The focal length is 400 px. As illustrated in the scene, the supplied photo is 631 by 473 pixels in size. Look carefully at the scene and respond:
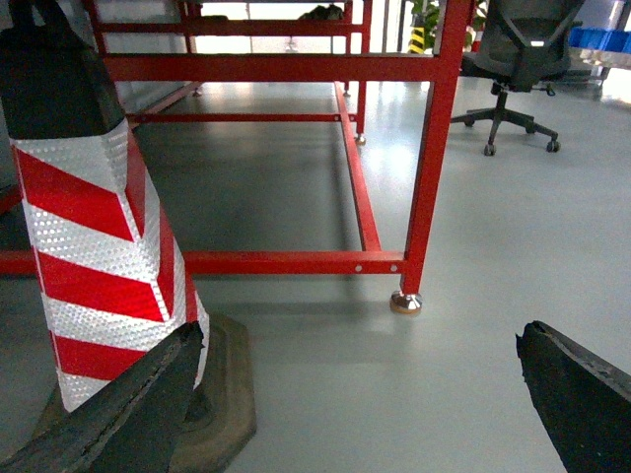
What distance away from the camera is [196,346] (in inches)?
3.76

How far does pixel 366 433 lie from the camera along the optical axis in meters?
0.688

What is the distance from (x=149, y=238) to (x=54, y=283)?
0.129 meters

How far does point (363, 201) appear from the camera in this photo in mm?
1129

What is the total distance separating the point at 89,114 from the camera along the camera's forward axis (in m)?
0.447

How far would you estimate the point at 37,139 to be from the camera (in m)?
0.443

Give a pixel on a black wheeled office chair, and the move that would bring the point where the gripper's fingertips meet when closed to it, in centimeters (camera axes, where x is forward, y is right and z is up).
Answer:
[513, 70], offset (167.3, 84.9, 81.2)

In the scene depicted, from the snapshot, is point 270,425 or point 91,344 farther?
point 270,425

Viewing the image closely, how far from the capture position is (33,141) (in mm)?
444

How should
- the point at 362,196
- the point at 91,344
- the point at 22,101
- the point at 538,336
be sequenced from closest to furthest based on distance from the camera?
1. the point at 538,336
2. the point at 22,101
3. the point at 91,344
4. the point at 362,196

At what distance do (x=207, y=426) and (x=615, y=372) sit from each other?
0.688 m

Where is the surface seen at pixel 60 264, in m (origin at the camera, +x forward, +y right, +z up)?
(0.503, -0.336, -0.026)

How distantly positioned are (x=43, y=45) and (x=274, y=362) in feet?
2.086

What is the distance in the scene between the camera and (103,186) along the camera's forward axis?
18.73 inches

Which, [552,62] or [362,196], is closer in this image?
[362,196]

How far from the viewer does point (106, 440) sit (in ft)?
0.202

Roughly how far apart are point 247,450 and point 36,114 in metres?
0.566

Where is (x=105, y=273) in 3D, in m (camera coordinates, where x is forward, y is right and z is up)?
(0.519, -0.287, -0.038)
